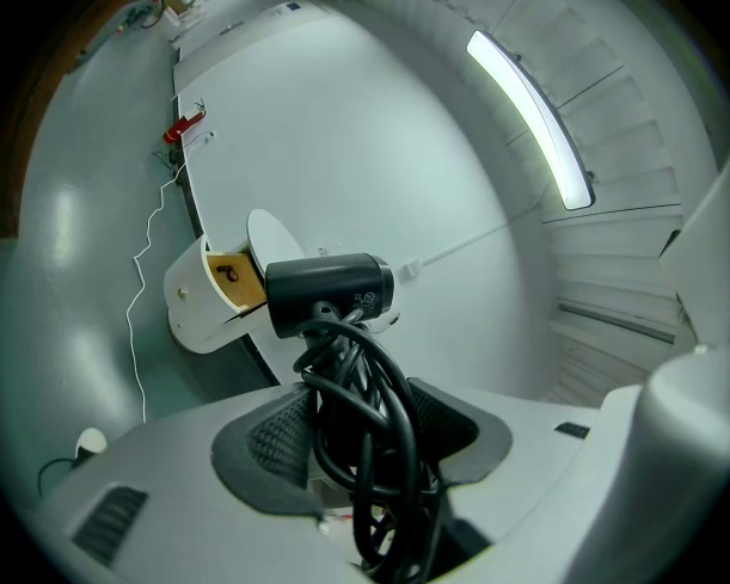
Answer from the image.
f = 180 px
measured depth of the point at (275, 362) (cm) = 119.1
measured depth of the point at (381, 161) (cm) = 101.6
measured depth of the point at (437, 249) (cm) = 111.5
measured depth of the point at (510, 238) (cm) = 111.8
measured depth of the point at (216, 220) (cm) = 102.3
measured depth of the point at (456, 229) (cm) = 110.0
